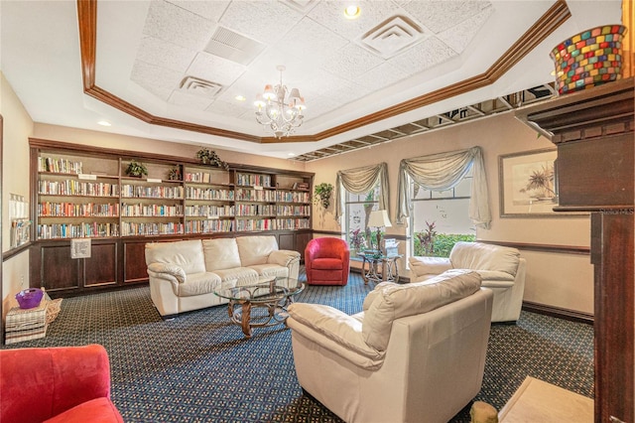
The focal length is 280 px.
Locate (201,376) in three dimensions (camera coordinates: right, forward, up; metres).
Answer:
(-0.94, 2.28, -1.34)

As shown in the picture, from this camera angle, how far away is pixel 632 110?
683 mm

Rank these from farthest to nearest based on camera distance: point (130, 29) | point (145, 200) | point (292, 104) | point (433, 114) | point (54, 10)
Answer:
point (145, 200) → point (433, 114) → point (292, 104) → point (130, 29) → point (54, 10)

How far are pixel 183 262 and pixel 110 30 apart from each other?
2.77 m

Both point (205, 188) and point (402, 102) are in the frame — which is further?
point (205, 188)

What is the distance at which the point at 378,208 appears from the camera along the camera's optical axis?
5.93 meters

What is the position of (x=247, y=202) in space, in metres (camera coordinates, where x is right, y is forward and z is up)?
(-1.65, 6.62, 0.22)

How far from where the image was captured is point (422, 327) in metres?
1.41

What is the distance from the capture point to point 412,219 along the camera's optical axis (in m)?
5.43

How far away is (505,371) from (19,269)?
5501 millimetres

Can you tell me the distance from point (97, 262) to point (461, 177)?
20.1 feet

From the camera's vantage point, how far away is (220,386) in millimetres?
2148

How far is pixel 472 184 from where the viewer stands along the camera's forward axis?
14.4ft

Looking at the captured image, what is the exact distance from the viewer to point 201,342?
289 centimetres

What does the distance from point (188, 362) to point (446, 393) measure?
2.10m

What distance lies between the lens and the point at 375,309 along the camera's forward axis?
146 centimetres

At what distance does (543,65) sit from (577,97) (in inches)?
106

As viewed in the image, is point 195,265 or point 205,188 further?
point 205,188

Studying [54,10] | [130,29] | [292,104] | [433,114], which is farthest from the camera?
[433,114]

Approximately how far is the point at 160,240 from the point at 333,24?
4.62 meters

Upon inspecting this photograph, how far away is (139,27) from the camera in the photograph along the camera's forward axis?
2.55 m

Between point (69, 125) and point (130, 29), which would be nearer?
point (130, 29)

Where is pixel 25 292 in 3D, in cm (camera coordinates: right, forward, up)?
(-326, 314, -90)
